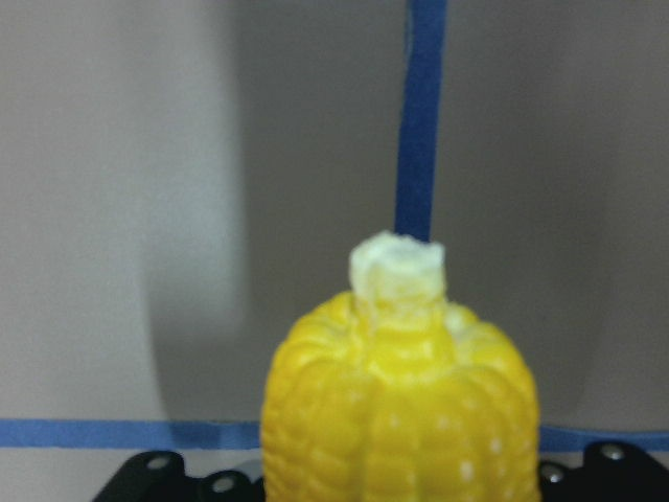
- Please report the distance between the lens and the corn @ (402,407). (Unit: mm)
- 98mm
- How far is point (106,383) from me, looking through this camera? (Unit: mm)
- 144mm
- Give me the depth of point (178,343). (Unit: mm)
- 141mm
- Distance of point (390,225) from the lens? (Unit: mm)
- 134mm
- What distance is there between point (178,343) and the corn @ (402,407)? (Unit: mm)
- 74mm
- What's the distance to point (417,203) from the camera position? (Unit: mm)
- 133mm
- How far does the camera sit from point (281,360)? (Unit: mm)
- 114mm
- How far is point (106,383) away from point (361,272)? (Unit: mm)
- 85mm
